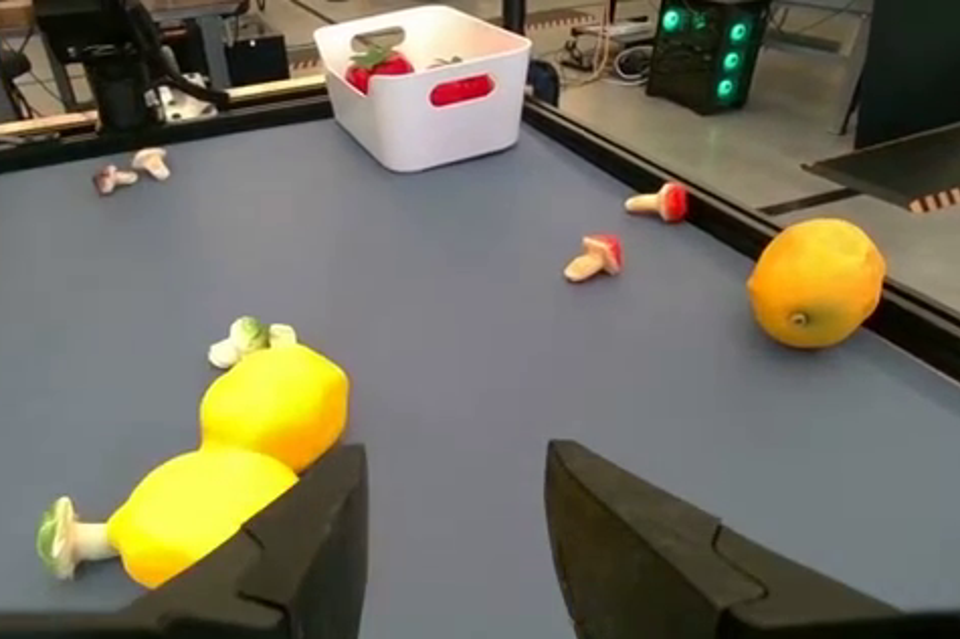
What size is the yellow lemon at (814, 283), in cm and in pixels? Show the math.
Real size ≈ 6.1 cm
Opposite edges: (766, 332), (864, 235)
Size in the image = √((864 - 766)² + (332 - 235)²) = 138 px
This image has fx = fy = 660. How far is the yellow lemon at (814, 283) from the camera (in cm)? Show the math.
Distance = focal length · real size / size in the image = 660 · 6.1 / 138 = 29.2 cm
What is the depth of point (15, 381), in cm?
35.1
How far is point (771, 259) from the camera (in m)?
0.32
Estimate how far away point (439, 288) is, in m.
0.40
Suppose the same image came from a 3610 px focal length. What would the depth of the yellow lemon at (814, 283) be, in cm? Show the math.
Distance = focal length · real size / size in the image = 3610 · 6.1 / 138 = 159.6 cm
